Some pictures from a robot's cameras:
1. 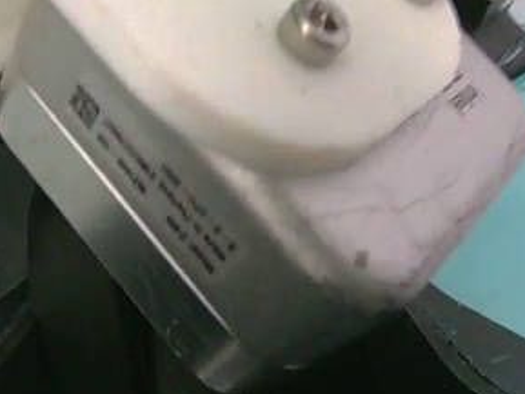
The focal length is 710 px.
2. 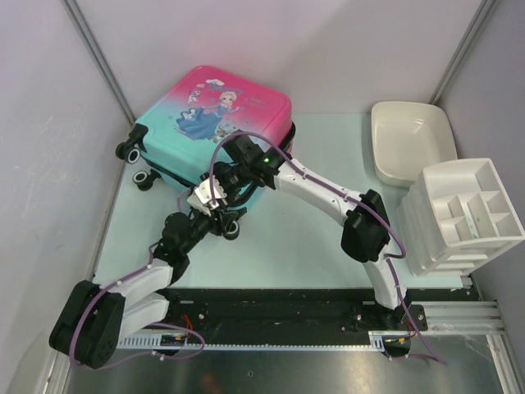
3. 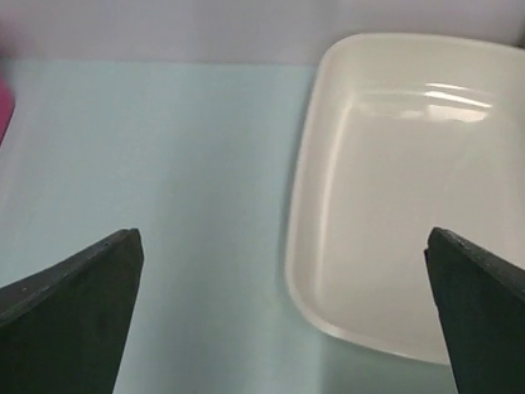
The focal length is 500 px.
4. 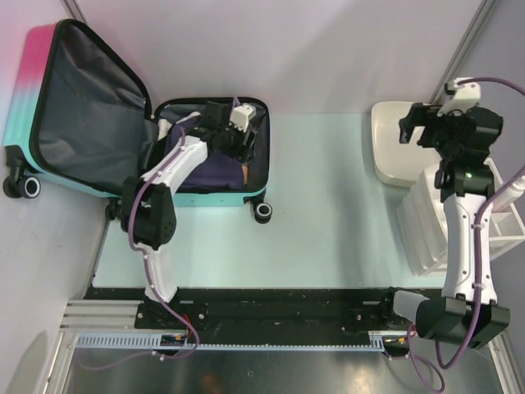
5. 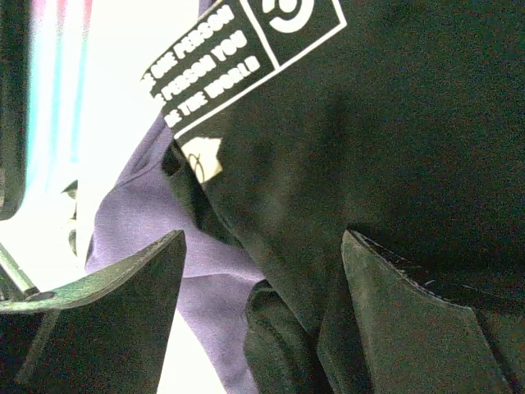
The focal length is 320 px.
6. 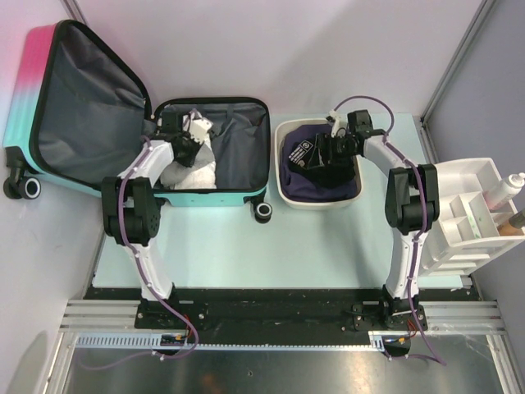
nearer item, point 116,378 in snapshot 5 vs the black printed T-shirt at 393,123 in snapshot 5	Point 116,378 in snapshot 5
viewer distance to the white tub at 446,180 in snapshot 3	0.579 m
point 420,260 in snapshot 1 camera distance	0.082 m
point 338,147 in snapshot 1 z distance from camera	0.072 m
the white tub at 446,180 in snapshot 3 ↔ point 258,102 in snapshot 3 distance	0.258 m
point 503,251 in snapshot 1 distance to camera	0.205 m
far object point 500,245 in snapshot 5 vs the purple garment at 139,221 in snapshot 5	The purple garment at 139,221 in snapshot 5
